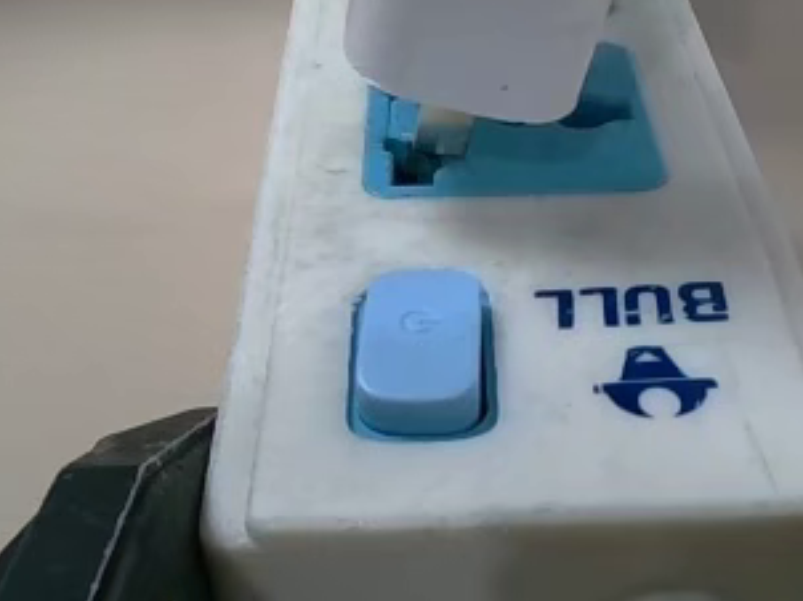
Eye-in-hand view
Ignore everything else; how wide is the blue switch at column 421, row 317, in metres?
0.010 m.
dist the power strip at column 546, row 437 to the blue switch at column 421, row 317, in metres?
0.015 m.
